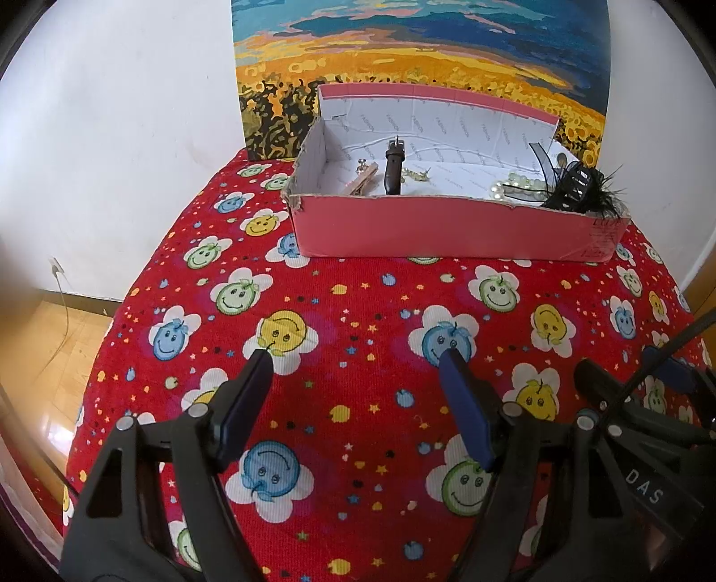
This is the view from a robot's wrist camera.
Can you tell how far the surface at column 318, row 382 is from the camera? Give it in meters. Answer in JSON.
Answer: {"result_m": 0.126}
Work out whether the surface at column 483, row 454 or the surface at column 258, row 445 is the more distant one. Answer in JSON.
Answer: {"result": "surface at column 258, row 445"}
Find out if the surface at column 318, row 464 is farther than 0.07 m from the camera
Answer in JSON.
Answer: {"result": true}
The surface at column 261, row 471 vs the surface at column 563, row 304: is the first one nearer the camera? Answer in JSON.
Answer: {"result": true}
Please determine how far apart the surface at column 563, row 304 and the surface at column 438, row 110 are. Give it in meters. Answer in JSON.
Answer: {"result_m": 0.220}
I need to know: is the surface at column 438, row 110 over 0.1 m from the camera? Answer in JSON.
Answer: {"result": true}
